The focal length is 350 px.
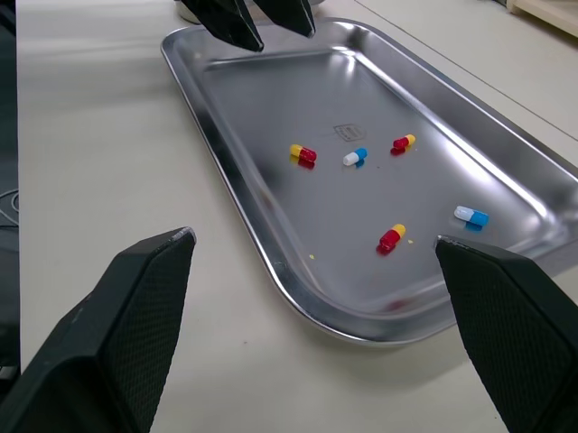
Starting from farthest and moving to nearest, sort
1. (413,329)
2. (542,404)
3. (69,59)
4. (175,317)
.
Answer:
(69,59) > (413,329) > (175,317) > (542,404)

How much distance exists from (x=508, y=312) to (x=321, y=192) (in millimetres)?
151

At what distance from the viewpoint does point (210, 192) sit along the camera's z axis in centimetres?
20.3

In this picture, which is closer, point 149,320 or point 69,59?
point 149,320

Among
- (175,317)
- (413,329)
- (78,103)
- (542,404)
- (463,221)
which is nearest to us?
(542,404)

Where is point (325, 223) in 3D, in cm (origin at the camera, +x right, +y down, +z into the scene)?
(2.2, 0.1, 19.9)

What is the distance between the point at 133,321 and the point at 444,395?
0.124 metres

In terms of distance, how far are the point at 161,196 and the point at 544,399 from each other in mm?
185

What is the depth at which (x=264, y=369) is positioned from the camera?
0.139 metres

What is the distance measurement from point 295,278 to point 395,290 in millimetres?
57

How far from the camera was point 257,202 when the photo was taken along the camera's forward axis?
176 mm

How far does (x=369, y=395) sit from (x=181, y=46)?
28.9 cm

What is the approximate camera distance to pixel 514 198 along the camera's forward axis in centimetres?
23.3

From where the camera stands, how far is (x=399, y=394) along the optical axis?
134mm

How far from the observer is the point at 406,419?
0.421ft

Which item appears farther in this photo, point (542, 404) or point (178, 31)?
point (178, 31)

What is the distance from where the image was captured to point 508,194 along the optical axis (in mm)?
235

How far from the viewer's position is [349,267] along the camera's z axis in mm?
179

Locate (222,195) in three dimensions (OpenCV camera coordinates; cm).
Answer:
(-3.7, -1.5, 20.3)

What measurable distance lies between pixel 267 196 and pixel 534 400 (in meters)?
0.160

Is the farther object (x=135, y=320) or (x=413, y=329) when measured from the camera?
(x=413, y=329)

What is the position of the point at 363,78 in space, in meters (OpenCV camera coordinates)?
(0.072, -0.133, 0.325)

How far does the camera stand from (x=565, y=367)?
0.188 ft
